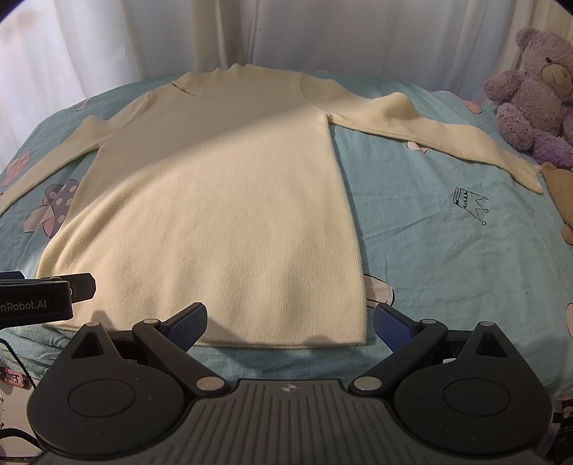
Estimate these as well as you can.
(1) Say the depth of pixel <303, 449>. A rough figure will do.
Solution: 4 centimeters
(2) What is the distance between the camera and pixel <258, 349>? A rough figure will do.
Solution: 20 centimeters
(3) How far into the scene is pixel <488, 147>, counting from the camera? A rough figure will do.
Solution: 34 centimeters
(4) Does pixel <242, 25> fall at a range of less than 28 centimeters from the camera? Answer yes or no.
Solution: No
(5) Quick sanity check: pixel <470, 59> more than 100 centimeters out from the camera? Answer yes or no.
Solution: No
